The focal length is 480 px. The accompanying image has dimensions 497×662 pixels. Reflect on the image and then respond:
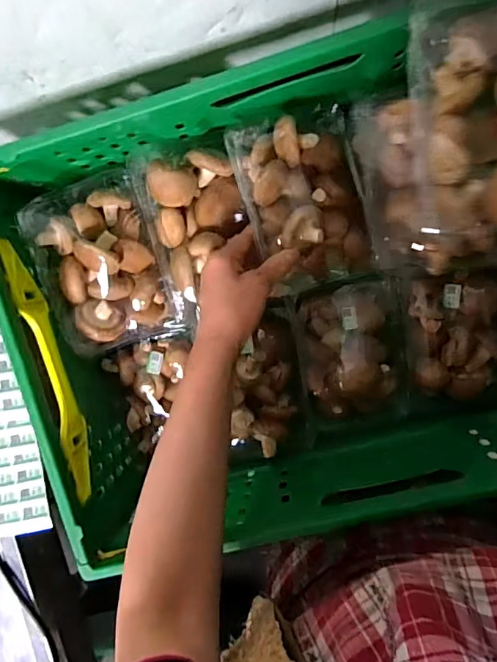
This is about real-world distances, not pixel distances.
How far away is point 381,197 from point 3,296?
355mm

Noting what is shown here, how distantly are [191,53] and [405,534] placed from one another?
1.604 ft

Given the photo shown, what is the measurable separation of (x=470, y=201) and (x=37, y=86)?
1.212 ft

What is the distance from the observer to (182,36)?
1.283ft

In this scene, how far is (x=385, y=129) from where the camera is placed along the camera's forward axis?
1.420ft

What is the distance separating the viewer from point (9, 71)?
0.377 metres

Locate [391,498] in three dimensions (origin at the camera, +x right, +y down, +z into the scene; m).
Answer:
(0.130, 0.152, 0.436)

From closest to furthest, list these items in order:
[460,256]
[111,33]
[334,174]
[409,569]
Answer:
[409,569]
[111,33]
[460,256]
[334,174]

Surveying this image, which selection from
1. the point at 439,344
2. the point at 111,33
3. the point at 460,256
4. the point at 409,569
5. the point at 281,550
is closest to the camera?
the point at 409,569

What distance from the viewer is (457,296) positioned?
51.2 centimetres

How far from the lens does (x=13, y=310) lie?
1.396 feet

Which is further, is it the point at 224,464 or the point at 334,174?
the point at 334,174

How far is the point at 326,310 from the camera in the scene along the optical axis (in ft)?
1.753

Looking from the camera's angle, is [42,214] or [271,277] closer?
[271,277]

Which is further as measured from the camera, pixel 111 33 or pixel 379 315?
pixel 379 315

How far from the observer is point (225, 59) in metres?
0.440

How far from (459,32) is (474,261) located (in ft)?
0.603

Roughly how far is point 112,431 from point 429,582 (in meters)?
0.398

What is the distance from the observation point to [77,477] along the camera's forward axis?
1.501ft

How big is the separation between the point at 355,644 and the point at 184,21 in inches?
17.45

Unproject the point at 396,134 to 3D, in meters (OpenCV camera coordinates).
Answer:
(0.133, -0.176, 0.428)

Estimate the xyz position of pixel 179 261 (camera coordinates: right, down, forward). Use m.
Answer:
(-0.069, -0.069, 0.476)

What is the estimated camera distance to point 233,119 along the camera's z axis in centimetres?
46.8
